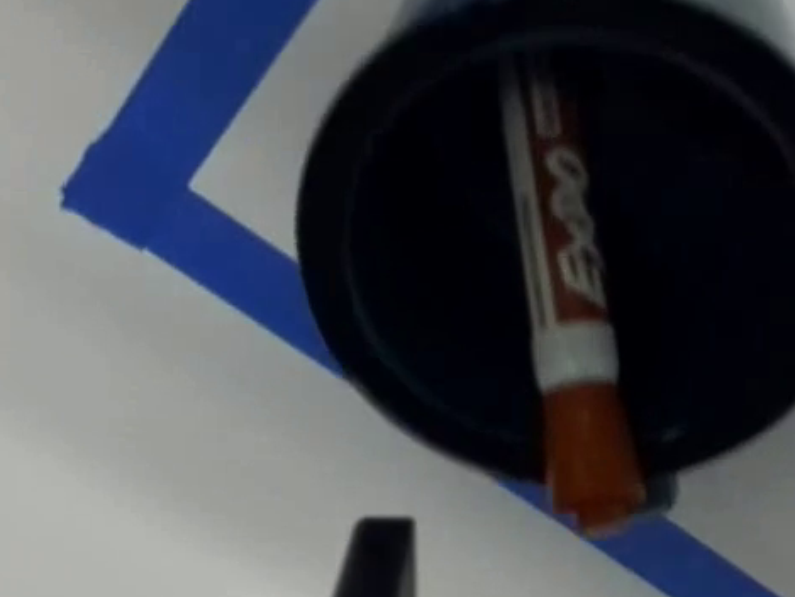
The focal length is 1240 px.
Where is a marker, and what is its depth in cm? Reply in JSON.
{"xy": [567, 251], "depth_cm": 24.3}
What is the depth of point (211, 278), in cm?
33.7
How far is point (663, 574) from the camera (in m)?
0.39
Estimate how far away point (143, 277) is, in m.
0.34
